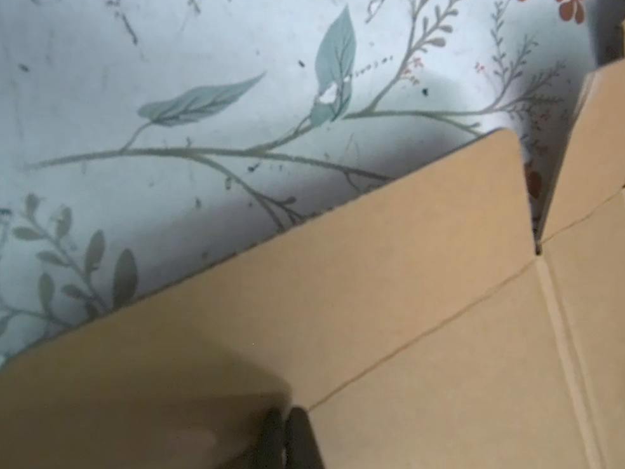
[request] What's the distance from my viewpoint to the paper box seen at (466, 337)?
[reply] 0.126 m
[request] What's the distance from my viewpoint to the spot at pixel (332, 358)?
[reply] 0.107 m
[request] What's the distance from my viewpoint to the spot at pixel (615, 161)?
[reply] 0.145 m
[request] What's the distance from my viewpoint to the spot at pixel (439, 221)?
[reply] 0.115 m
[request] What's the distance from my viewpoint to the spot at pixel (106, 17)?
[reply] 0.081 m
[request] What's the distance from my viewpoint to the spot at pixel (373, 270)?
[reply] 0.109 m
